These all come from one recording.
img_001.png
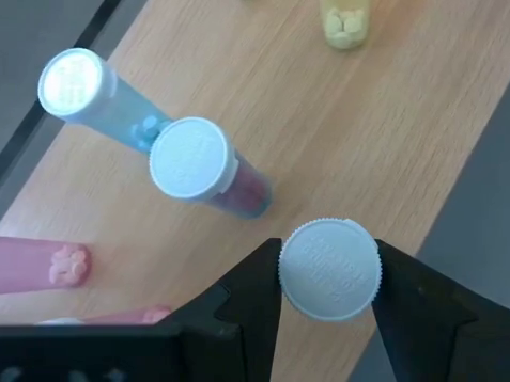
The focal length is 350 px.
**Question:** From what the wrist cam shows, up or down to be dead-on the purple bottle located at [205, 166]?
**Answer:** up

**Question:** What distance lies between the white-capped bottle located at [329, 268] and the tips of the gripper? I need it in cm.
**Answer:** 2.0 cm

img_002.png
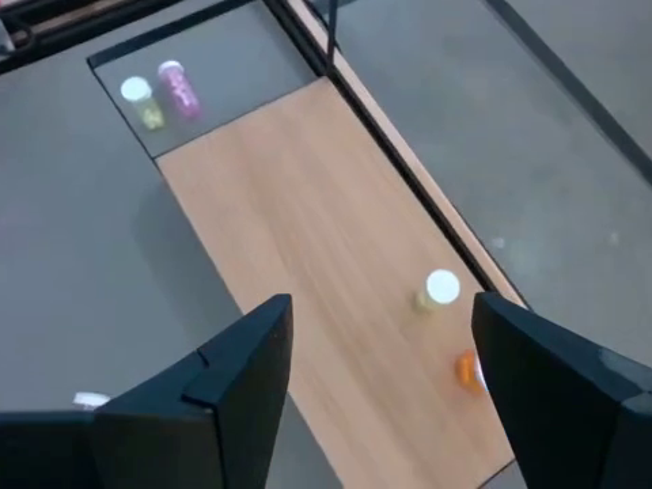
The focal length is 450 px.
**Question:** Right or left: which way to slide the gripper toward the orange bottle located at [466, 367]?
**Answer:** right

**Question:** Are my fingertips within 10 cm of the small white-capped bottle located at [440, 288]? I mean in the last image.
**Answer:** no

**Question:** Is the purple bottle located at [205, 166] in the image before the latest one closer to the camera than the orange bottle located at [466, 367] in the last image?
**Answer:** yes

